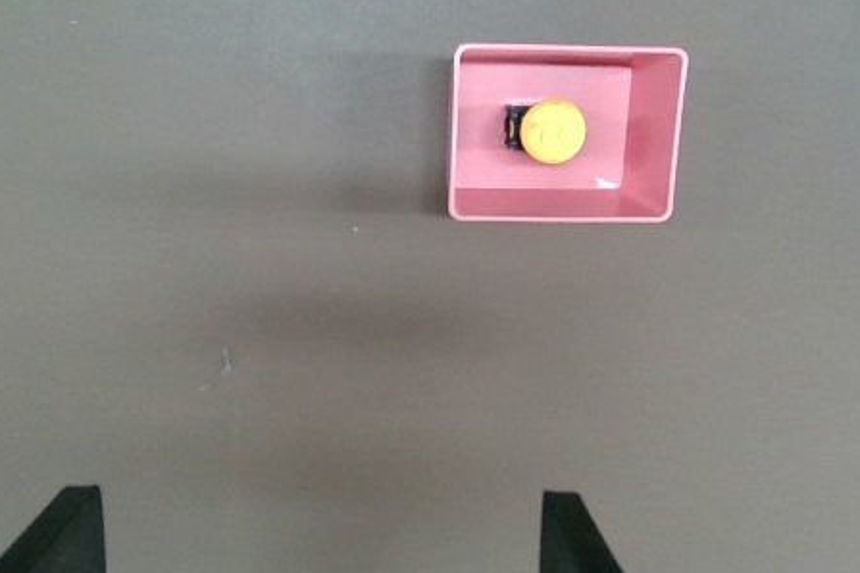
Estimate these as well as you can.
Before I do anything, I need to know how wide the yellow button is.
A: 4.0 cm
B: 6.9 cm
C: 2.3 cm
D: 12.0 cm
A: 4.0 cm
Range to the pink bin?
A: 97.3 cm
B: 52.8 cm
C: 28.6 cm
B: 52.8 cm
